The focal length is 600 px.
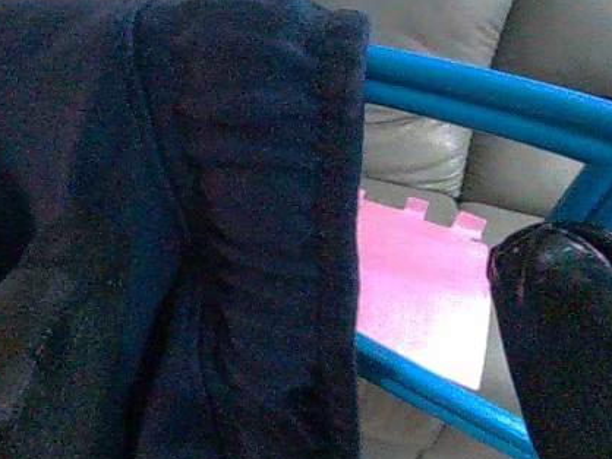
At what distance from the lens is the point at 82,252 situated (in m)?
0.087

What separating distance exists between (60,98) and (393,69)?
0.061 m

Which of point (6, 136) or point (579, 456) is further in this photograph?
point (6, 136)

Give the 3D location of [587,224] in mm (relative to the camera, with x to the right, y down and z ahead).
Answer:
(47, -1, 101)

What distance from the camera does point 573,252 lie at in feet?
0.304

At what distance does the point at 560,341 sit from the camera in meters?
0.085

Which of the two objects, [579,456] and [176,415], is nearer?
[579,456]

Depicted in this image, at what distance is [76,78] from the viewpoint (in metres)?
0.105

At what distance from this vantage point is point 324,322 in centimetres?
10.6

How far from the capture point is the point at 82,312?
2.94 inches

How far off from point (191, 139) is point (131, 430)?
0.062 m

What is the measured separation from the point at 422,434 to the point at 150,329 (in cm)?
72.5

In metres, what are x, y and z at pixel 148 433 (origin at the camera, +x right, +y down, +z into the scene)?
(-0.032, 0.041, 0.119)

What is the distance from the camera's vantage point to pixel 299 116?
96mm

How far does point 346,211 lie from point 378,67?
0.99 inches

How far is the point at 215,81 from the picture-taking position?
0.097 metres

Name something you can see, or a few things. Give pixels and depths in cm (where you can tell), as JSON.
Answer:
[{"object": "garment", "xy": [207, 281], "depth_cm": 11.1}, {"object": "hanger bar", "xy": [498, 111]}]

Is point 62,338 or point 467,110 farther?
point 467,110
